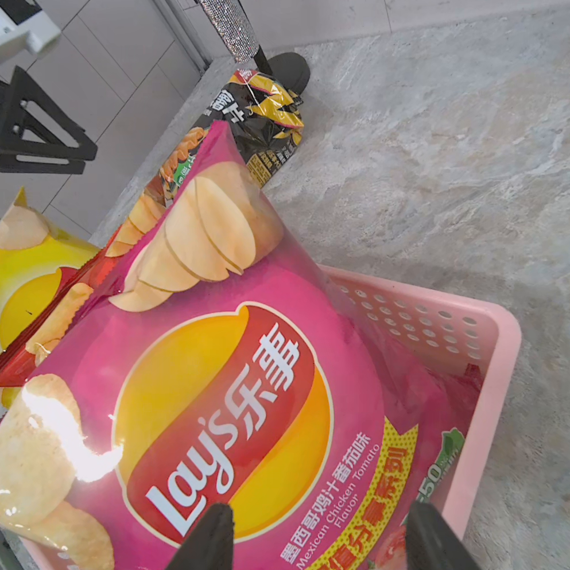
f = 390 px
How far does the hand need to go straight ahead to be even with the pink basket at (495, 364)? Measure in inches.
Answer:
4.0
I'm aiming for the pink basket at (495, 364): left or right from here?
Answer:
right
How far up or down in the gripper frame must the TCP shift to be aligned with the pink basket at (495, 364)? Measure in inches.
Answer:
1.2 down
